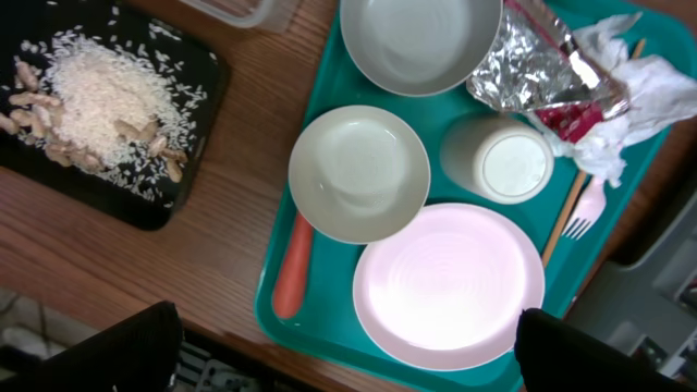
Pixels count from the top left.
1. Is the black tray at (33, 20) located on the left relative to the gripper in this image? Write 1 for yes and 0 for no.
1
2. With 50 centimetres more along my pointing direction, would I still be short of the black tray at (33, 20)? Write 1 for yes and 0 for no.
0
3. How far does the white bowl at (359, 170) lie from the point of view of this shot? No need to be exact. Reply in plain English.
I'd say 34 centimetres.
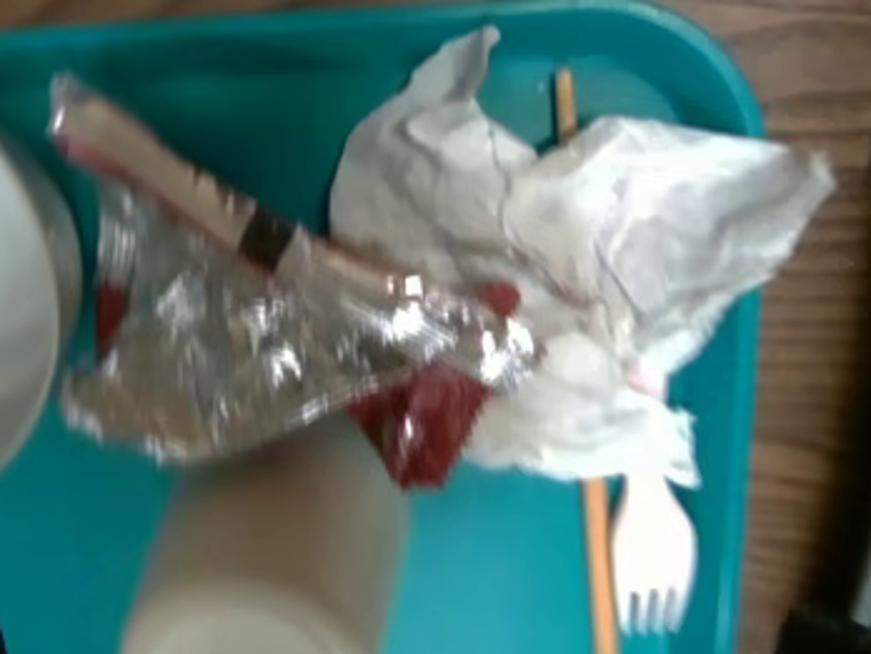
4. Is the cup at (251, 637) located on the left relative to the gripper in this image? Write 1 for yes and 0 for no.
1
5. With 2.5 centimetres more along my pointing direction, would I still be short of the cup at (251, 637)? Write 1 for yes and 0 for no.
1
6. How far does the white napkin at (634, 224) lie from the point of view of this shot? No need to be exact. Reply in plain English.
I'd say 20 centimetres.
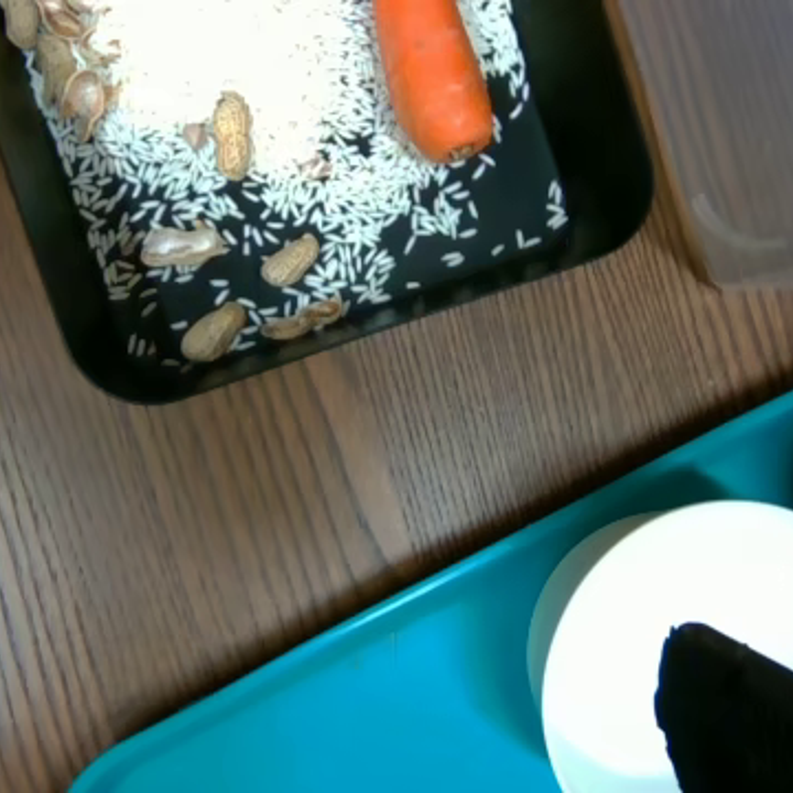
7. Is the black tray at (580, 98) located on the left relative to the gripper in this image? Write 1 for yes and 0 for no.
0
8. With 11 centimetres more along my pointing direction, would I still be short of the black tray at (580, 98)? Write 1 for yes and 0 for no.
1
